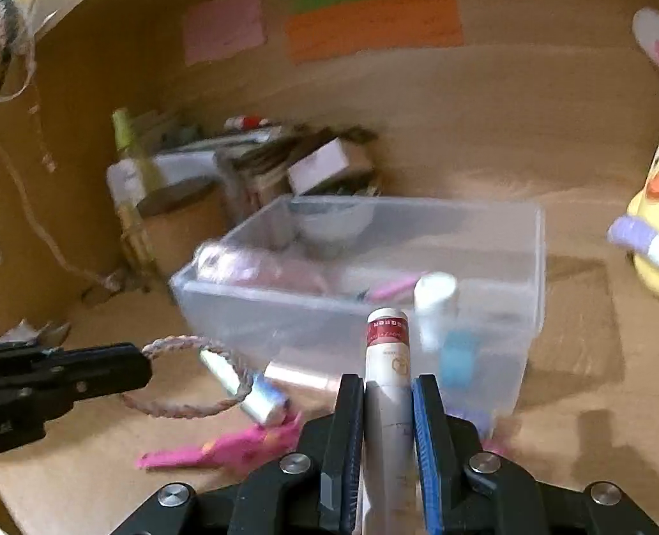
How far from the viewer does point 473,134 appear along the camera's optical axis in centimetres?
38.7

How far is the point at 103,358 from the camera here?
0.16m

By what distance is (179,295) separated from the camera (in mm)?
294

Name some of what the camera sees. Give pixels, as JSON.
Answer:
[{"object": "red cap band", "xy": [387, 330]}]

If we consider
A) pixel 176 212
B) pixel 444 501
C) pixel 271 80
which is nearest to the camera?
pixel 444 501

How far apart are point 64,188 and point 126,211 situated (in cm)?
11.8

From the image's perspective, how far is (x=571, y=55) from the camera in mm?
292

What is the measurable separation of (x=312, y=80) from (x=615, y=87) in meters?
0.34

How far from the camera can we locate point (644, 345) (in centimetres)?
22.3

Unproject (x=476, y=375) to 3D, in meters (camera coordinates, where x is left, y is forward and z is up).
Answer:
(-0.082, 0.206, -0.061)

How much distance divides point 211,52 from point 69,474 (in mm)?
518

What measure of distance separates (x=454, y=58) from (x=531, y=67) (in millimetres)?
80

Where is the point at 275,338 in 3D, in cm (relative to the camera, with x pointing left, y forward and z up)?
(3.8, 27.2, -4.9)

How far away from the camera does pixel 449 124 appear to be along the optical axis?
394 millimetres

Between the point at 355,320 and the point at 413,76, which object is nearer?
the point at 355,320

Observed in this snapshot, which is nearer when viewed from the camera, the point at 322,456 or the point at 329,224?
the point at 322,456

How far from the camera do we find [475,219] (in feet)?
1.04

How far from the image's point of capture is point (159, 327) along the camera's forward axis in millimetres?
380
